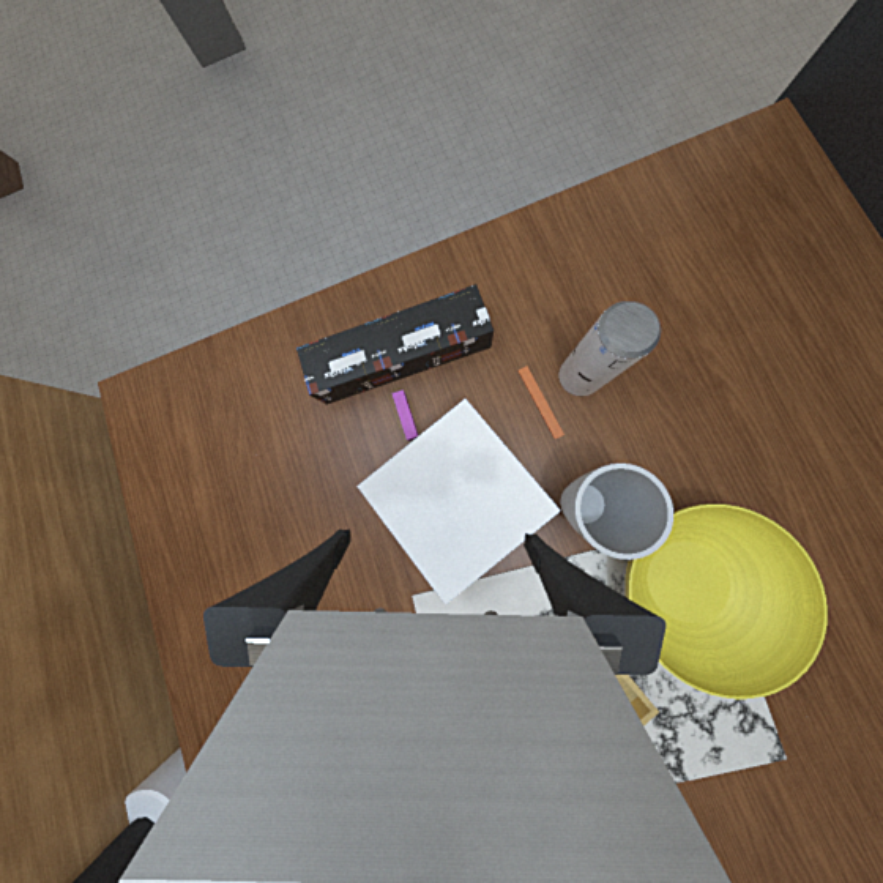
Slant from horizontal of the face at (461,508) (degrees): 0°
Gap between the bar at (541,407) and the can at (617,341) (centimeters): 2.6 cm
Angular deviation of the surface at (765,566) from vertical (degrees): 45°
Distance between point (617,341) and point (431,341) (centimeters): 19.5 cm
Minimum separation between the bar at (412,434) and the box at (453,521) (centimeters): 1.0 cm
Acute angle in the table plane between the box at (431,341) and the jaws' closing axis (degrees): 20°
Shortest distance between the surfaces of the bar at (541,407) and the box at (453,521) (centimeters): 6.2 cm
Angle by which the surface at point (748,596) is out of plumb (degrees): 55°
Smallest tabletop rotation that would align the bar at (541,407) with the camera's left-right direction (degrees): 65°
